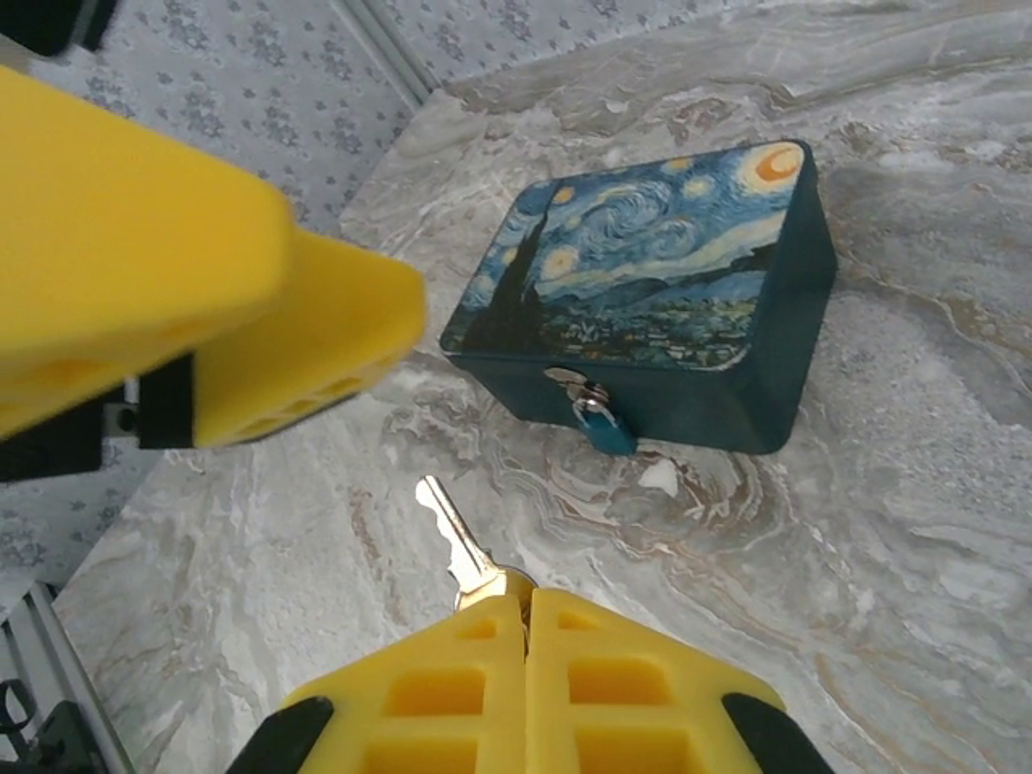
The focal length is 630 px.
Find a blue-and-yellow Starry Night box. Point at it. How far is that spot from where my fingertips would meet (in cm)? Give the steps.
Where the fingertips would meet: at (525, 626), depth ≈ 9.3 cm
Blue-and-yellow Starry Night box: at (642, 299), depth ≈ 28.2 cm
Ahead = object depth - fingertip depth = 28.2 - 9.3 = 18.9 cm
Right of the fingertips ≈ 5.4 cm
Down from the fingertips ≈ -7.5 cm
Total distance = √(ahead² + right² + down²) = √(18.9² + 5.4² + (-7.5)²) = 21.0 cm
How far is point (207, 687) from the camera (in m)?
0.41
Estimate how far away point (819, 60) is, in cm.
42.5
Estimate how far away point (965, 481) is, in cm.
24.1
